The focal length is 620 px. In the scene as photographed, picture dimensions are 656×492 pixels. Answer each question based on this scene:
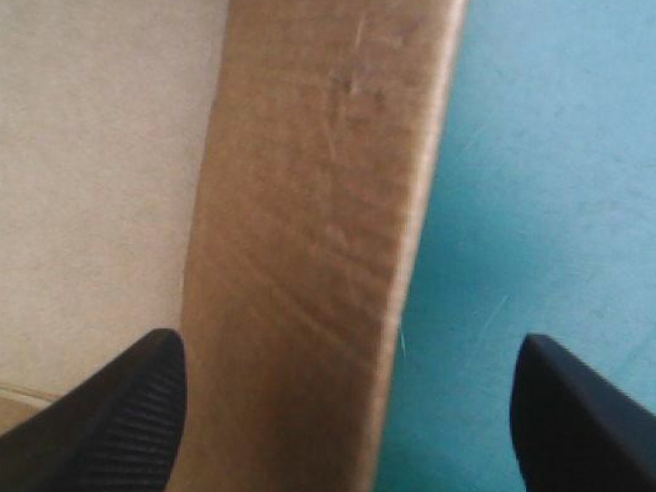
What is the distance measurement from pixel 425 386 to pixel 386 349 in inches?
4.18

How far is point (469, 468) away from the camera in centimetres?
20.7

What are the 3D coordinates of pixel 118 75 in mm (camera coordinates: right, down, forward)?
(-70, -57, 205)

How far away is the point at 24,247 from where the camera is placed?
8.71 inches

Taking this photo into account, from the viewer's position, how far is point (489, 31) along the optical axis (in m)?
0.19

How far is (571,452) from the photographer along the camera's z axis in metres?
0.10

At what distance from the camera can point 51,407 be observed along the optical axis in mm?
91

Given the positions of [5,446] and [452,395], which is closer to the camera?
[5,446]

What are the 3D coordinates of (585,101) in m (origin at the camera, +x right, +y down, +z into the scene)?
(0.078, -0.044, 0.184)

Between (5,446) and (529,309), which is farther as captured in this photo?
(529,309)

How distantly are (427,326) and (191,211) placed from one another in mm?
87

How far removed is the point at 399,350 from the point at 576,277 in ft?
0.20

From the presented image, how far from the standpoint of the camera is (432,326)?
0.660ft

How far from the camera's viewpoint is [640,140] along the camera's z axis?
0.18m

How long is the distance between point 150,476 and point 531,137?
142 mm

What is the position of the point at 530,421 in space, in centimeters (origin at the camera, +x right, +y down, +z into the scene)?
(3.6, 3.1, 11.2)

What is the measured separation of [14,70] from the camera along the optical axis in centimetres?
21.1

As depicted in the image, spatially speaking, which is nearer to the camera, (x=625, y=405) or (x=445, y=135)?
(x=625, y=405)

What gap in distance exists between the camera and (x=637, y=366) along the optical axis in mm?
193

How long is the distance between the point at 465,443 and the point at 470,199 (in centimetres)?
8.0

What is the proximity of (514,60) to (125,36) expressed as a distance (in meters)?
0.12
